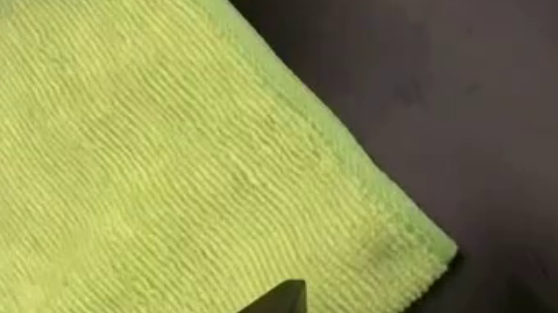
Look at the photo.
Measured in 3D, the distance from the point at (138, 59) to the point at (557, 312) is 12.5 cm.
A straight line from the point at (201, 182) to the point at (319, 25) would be 5.3 cm long.
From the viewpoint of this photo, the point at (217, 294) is 13.6 cm away.
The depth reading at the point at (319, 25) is 14.9 cm.
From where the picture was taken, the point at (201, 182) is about 14.4 cm away.
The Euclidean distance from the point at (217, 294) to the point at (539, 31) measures 10.4 cm.
